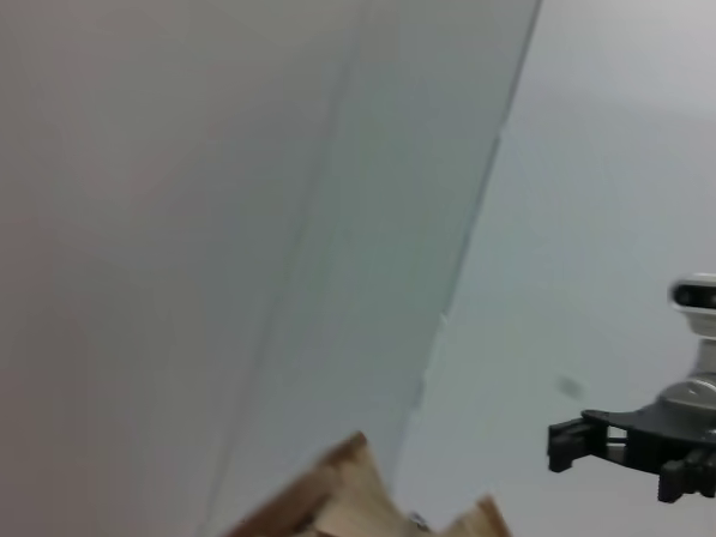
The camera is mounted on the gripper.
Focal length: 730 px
what depth is pixel [264, 221] at
Measure in mm.
Answer: ~613 mm
Determine the distance from pixel [31, 438] to pixel [336, 281]. Measure in mm.
Answer: ~327 mm
What is the depth value of pixel [425, 4]? Measure in mm.
Answer: ~755 mm
Next, the distance between pixel [499, 241] and pixel [715, 133]. Measure in mm.
Answer: ~272 mm
